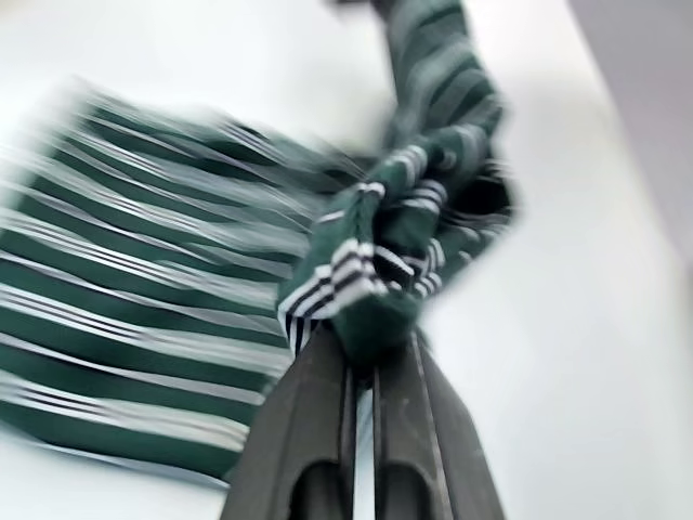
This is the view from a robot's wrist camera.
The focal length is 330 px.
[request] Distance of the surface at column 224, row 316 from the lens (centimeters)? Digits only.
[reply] 19.4
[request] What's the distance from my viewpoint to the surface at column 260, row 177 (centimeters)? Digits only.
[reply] 24.3
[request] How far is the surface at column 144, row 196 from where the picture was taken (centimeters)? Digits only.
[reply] 22.2
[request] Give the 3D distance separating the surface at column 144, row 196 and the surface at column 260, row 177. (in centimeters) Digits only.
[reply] 7.8
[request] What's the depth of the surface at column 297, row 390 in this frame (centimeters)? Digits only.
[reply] 6.0
